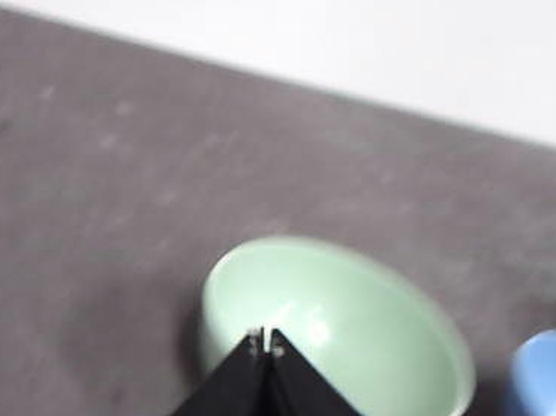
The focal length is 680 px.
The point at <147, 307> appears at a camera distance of 0.39 meters.
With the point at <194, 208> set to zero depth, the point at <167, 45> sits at 0.27 meters.
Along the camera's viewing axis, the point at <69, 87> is 0.61 meters out.
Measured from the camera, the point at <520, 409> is 0.36 meters away.
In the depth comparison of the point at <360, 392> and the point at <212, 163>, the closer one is the point at <360, 392>.
